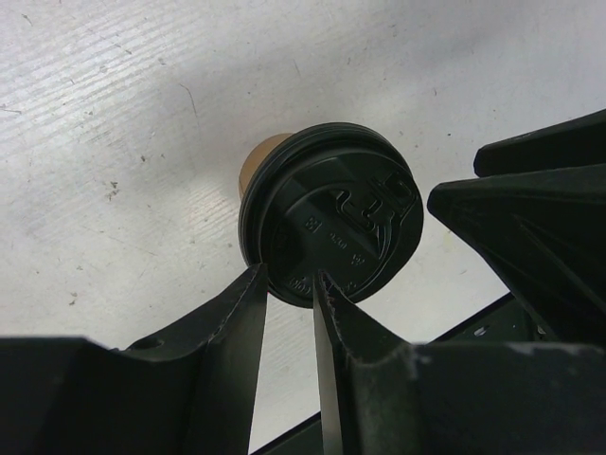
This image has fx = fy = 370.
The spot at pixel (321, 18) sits 23 centimetres from the camera.
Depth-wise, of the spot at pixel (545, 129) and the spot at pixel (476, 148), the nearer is the spot at pixel (545, 129).
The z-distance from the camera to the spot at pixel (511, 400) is 3 centimetres.
